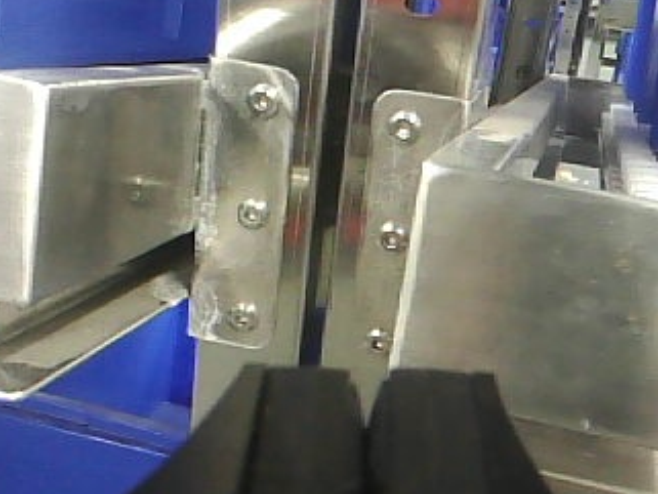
In camera coordinates, the surface at (509, 470) has a depth of 0.095 meters.
The distance from the camera to the surface at (244, 281) is 0.447 meters.
The surface at (171, 179) appears at a camera distance of 0.407 meters.
The surface at (558, 441) appears at a camera distance of 0.308 meters.
In terms of distance to the camera, between the surface at (294, 212) and the surface at (60, 363) the larger belongs to the surface at (294, 212).
The distance between the camera and the surface at (486, 37) comes out to 0.391 meters.
